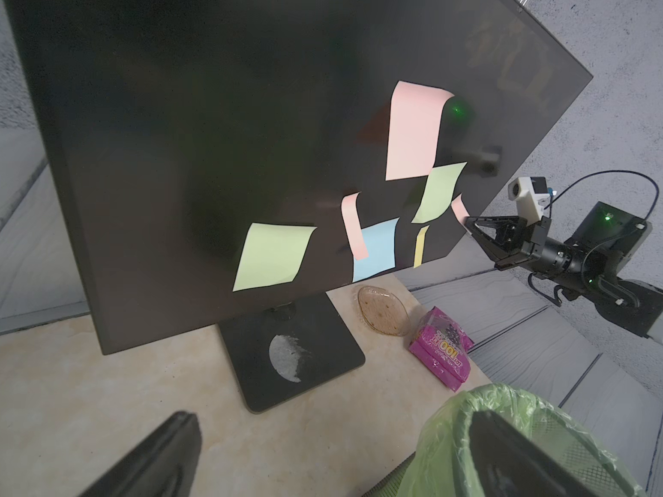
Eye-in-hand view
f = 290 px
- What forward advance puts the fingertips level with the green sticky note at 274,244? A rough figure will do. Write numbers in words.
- twenty centimetres
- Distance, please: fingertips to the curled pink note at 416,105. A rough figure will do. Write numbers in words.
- twenty-six centimetres
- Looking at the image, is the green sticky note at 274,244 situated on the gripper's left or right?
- left
